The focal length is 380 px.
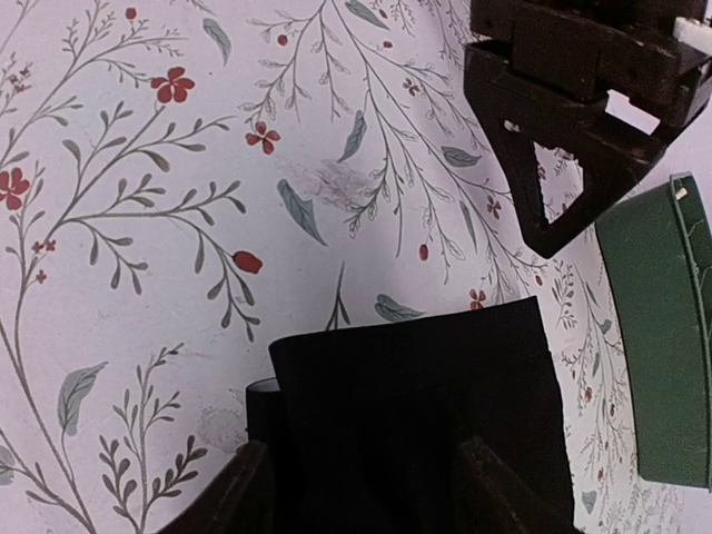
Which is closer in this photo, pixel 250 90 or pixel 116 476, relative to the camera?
pixel 116 476

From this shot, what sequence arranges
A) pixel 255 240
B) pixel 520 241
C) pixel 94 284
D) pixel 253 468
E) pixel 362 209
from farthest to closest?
1. pixel 520 241
2. pixel 362 209
3. pixel 255 240
4. pixel 94 284
5. pixel 253 468

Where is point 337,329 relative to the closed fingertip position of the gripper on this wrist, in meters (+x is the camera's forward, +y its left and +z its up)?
(0.048, 0.009, 0.028)

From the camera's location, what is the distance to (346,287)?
15.4 centimetres

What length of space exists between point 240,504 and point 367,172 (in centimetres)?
14.5

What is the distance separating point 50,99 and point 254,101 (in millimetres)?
89

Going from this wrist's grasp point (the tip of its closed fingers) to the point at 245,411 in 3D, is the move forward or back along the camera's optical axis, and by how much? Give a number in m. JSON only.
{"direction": "forward", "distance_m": 0.029}

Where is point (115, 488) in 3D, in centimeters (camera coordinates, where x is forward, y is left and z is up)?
(9.2, 8.1, -7.5)

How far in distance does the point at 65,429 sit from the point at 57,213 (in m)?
0.073

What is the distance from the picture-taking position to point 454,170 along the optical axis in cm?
20.6

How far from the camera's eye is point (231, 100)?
14.6 cm

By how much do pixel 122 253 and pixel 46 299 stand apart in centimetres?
3.2

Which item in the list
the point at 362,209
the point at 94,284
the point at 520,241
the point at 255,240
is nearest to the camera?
the point at 94,284

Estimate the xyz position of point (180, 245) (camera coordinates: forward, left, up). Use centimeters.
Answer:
(12.4, 6.3, 0.7)

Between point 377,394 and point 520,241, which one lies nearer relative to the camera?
point 377,394

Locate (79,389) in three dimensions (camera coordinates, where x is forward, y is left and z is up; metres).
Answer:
(0.095, 0.090, -0.041)

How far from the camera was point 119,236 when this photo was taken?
0.113 m

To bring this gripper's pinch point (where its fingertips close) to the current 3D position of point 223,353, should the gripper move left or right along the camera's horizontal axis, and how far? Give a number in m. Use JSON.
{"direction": "left", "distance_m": 0.048}

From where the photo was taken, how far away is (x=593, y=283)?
27.0 cm

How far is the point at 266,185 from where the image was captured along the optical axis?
146 mm

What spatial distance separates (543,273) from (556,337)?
1.74 inches

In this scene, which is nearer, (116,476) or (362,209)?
(116,476)

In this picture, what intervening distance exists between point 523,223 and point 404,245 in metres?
0.056

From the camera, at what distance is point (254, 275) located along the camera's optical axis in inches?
5.34

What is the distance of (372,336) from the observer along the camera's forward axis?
14.6 centimetres

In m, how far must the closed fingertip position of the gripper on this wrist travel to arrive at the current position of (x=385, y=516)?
0.059

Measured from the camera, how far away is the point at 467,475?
0.081 meters
